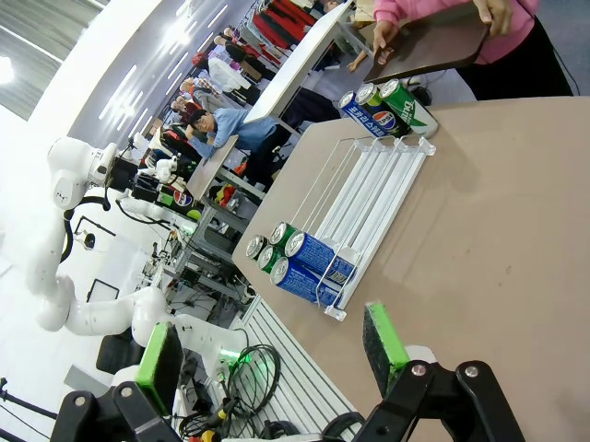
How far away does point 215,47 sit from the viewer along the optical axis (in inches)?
187.76

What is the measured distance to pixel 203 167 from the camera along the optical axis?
9.863ft

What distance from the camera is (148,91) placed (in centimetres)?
453.2

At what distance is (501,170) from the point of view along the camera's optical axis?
45.2 centimetres

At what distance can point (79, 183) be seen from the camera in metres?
0.695

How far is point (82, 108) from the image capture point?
356.7 cm

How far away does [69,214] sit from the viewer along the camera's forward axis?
0.756 meters

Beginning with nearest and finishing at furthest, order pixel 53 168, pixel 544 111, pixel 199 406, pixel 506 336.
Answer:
1. pixel 506 336
2. pixel 544 111
3. pixel 53 168
4. pixel 199 406

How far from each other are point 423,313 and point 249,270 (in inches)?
26.02

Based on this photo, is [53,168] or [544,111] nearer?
[544,111]

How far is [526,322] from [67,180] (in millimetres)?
925

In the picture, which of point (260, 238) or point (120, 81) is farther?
point (120, 81)

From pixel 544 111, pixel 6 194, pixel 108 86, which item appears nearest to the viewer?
pixel 544 111

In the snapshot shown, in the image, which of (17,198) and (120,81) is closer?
(17,198)

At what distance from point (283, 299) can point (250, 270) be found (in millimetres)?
258

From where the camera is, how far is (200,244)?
272.9 centimetres

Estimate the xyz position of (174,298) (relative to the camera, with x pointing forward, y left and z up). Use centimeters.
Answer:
(340.2, 130.2, -75.9)

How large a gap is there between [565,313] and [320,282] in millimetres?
396

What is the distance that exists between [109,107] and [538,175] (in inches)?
206.01

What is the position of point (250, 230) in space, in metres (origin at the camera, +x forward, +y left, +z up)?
(1.193, 0.162, -0.008)

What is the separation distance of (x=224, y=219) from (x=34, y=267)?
208.1 cm

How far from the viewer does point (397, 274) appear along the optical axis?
0.542 m

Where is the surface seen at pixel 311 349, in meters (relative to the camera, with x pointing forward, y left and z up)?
(0.624, -0.031, -0.236)
